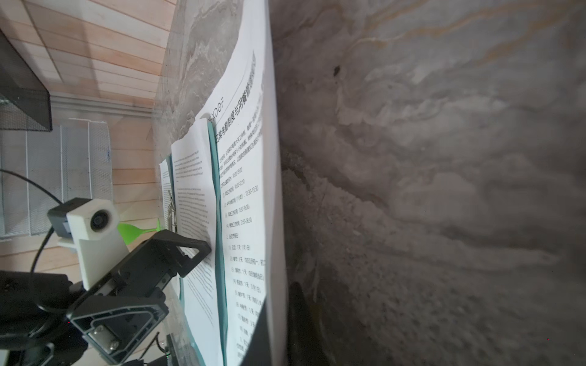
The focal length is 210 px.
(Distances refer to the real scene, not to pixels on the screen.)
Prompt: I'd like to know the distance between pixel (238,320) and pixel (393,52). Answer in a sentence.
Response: Taking depth into account, pixel (238,320) and pixel (393,52) are 21.4 cm apart.

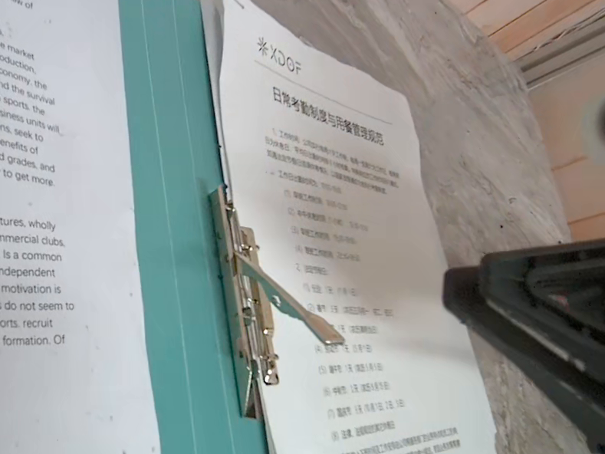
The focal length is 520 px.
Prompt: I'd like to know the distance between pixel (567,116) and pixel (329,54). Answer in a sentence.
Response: Taking depth into account, pixel (567,116) and pixel (329,54) are 56.1 cm apart.

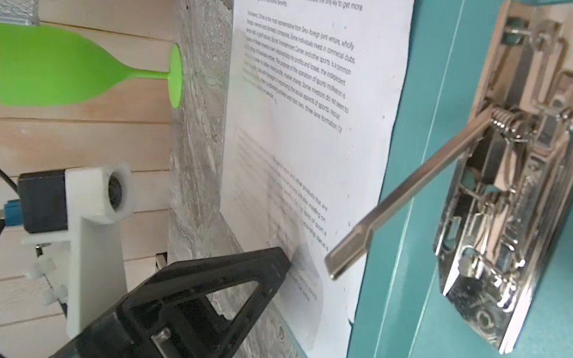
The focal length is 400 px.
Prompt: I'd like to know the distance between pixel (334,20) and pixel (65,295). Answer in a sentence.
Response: Taking depth into account, pixel (334,20) and pixel (65,295) are 20.6 cm apart.

